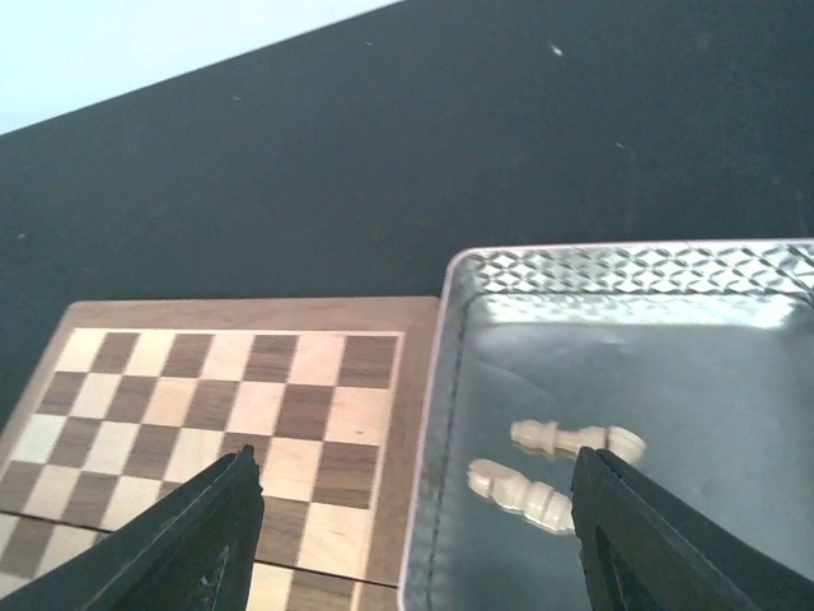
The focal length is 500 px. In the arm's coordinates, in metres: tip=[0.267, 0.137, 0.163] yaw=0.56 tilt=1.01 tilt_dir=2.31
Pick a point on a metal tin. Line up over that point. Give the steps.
Metal tin: at (677, 343)
Where the gripper would land: (510, 549)
Offset right in the picture ≈ 0.092 m
Offset up in the picture ≈ 0.090 m
Picture right, in the arm's axes = (cos(yaw), sin(yaw)) = (cos(0.56), sin(0.56)) = (0.847, 0.531)
Picture up, in the arm's axes = (-sin(yaw), cos(yaw)) = (-0.531, 0.847)
Move = offset right × picture right + offset up × picture up = 0.092 × (0.847, 0.531) + 0.090 × (-0.531, 0.847) = (0.030, 0.125) m
Target = tip + move = (0.267, 0.137) + (0.030, 0.125) = (0.297, 0.262) m
Distance to move = √(0.030² + 0.125²) = 0.129 m
Lined up already (within 0.02 m)? 0.129 ≥ 0.02, so no
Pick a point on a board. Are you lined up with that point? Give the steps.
Board: at (136, 406)
Where the gripper would land: (510, 549)
Offset right in the picture ≈ -0.213 m
Offset up in the picture ≈ 0.080 m
Picture right, in the arm's axes = (cos(yaw), sin(yaw)) = (cos(0.56), sin(0.56)) = (0.847, 0.531)
Picture up, in the arm's axes = (-sin(yaw), cos(yaw)) = (-0.531, 0.847)
Move = offset right × picture right + offset up × picture up = -0.213 × (0.847, 0.531) + 0.080 × (-0.531, 0.847) = (-0.223, -0.045) m
Target = tip + move = (0.267, 0.137) + (-0.223, -0.045) = (0.044, 0.092) m
Distance to move = √((-0.223)² + (-0.045)²) = 0.227 m
Lined up (within 0.02 m)? 0.227 ≥ 0.02, so no
